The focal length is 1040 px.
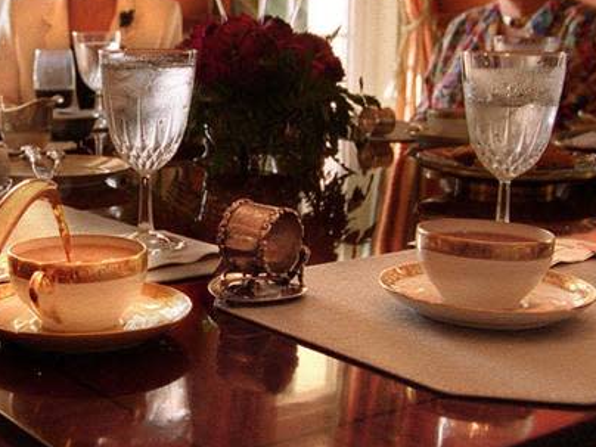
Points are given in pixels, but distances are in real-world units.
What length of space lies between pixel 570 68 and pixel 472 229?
203 centimetres

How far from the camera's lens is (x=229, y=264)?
3.32ft

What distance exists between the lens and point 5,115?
70.2 inches

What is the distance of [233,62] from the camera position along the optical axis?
1577 mm

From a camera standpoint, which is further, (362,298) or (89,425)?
(362,298)

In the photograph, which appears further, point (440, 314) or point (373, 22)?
point (373, 22)

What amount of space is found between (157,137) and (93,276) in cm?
38

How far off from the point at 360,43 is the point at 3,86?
348 cm

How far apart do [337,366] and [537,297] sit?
0.81 feet

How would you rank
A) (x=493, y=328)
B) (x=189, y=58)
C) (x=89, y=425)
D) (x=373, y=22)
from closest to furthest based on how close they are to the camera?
1. (x=89, y=425)
2. (x=493, y=328)
3. (x=189, y=58)
4. (x=373, y=22)

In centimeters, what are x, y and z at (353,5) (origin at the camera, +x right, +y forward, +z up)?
(30, 618, 126)

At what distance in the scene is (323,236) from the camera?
1.26m

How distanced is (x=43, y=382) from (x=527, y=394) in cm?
34

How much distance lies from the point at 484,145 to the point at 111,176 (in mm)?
699

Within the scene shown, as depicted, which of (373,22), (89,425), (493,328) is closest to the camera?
(89,425)

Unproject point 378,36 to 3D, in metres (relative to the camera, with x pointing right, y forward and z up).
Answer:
(0.45, 6.33, 1.10)

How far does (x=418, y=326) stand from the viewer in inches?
34.9

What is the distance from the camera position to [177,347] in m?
0.82

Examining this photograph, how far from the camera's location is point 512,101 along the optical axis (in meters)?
1.15

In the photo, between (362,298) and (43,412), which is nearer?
(43,412)

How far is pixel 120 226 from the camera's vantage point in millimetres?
1270

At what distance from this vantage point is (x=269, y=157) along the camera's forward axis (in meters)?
1.71

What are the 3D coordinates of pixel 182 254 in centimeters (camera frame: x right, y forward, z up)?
(-13, 112, -3)
